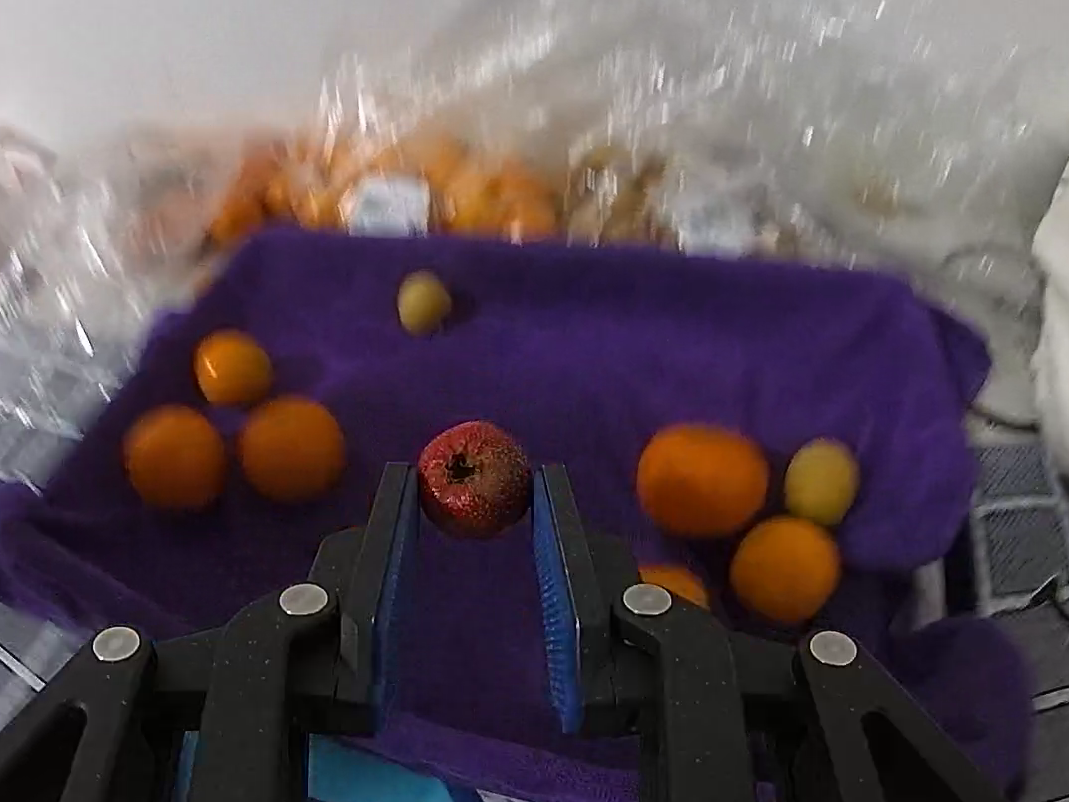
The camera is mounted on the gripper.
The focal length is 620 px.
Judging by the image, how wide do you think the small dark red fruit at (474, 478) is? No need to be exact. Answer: about 2 cm
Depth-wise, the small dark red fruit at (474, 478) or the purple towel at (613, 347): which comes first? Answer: the small dark red fruit
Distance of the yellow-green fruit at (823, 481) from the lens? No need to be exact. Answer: about 17 cm
